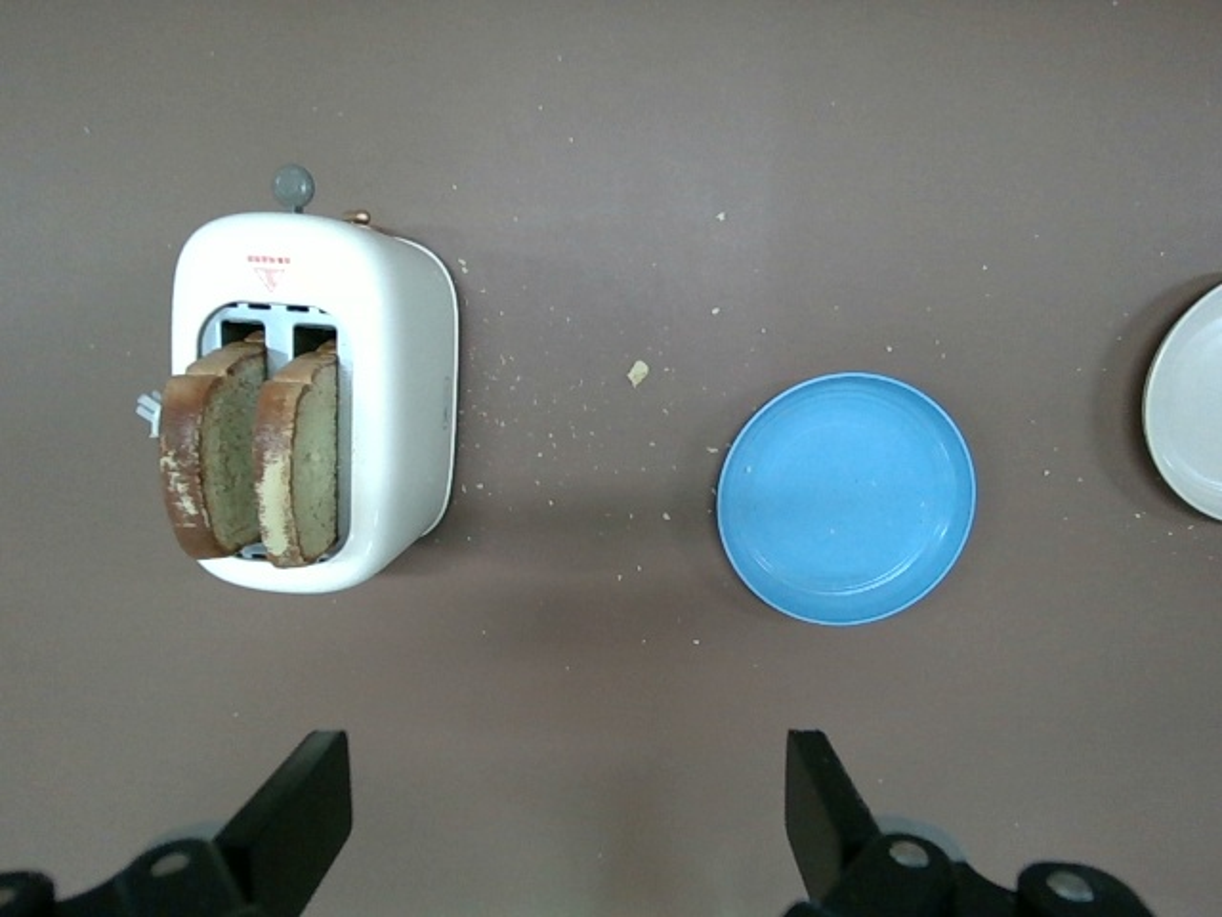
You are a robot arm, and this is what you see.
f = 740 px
### Planning a pinch grasp on the blue plate seen at (x=846, y=495): how wide is it?
About 19.7 centimeters

### Tell me how far it is between the slice seen at (x=210, y=402) and the blue plate seen at (x=846, y=495).
About 44.4 centimeters

### Tell me the distance from the viewpoint to the slice seen at (x=210, y=402).
About 36.4 centimeters

